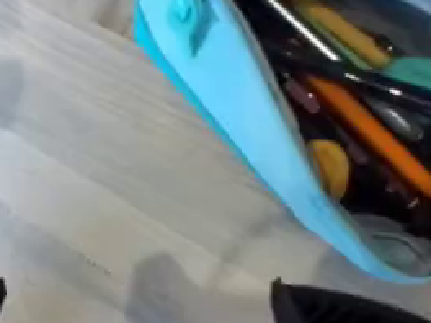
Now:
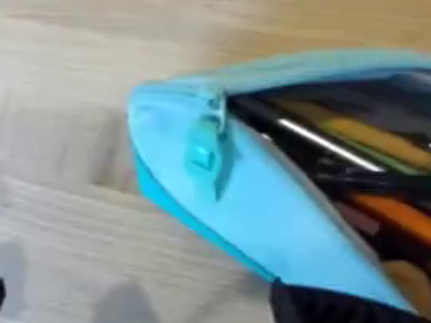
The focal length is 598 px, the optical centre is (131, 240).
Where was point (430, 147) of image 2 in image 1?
[388, 49]
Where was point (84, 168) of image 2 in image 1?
[92, 7]
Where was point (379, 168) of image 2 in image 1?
[337, 58]
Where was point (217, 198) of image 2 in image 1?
[193, 54]
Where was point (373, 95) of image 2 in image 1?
out of view
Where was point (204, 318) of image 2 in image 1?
[165, 161]
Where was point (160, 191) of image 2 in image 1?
[150, 40]
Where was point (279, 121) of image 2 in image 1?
out of view
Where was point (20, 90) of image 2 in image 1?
out of view
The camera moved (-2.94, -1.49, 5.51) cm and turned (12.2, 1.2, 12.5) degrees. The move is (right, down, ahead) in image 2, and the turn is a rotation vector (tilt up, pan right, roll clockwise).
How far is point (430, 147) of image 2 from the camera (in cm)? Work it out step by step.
In image 1: (388, 49)
Lens distortion: small
Without the rotation = (388, 49) rotated by (-12.2, -1.2, -12.5) degrees = (330, 136)
Parallax in x = 330 − 430 = -100 px
Pixels from centre = 330 − 131 = 199 px
Depth = (focal length × move right − pixels from centre × move ahead) ÷ parallax = (598 × (-2.94) − 199 × 5.51) ÷ (-100) = (-1758.12 − 1096.49) ÷ (-100) = -2854.61 ÷ (-100) = 28.5 cm
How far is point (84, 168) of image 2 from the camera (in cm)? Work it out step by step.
In image 1: (92, 7)
Lens distortion: small
Without the rotation = (92, 7) rotated by (-12.2, -1.2, -12.5) degrees = (48, 157)
Parallax in x = 48 − 84 = -36 px
Pixels from centre = 48 − 131 = -83 px
Depth = (focal length × move right − pixels from centre × move ahead) ÷ parallax = (598 × (-2.94) − (-83) × 5.51) ÷ (-36) = (-1758.12 − (-457.33)) ÷ (-36) = -1300.79 ÷ (-36) = 36.1 cm
